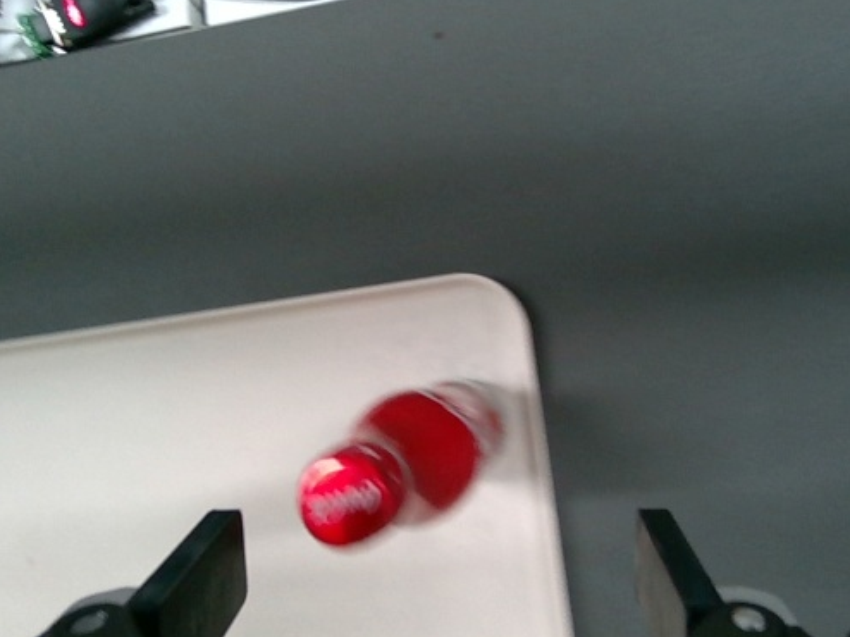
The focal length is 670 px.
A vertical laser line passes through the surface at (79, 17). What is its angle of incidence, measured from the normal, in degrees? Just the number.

17

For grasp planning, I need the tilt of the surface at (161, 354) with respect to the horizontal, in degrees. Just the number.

0

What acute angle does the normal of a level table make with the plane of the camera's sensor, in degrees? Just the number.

79

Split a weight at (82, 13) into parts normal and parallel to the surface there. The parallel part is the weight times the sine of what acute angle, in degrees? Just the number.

17

